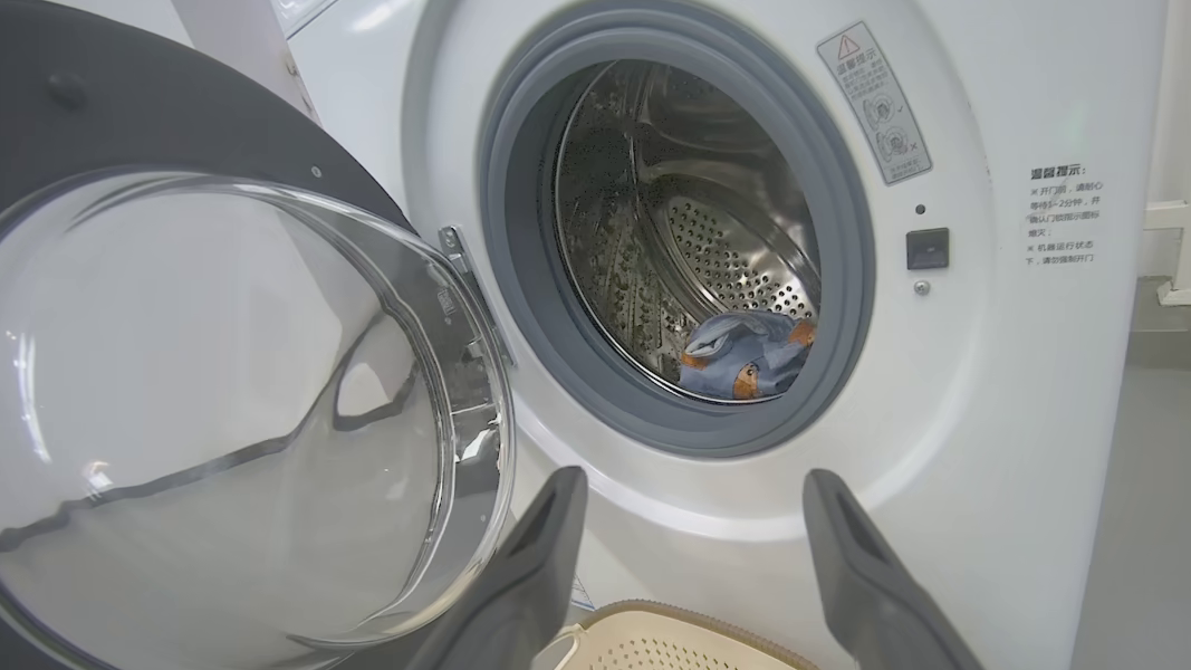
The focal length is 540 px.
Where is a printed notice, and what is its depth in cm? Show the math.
Position in the image: (849, 53)
Edge pixels: (840, 33), (914, 175)
Apparent span = sqrt((914 - 840)^2 + (175 - 33)^2) = 160 px
Real span: about 8.0 cm
Distance = focal length * real span / apparent span = 540 * 8.0 / 160 = 27.0 cm
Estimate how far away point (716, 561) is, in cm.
51.4
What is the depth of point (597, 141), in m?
0.590
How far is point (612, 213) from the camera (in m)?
0.680
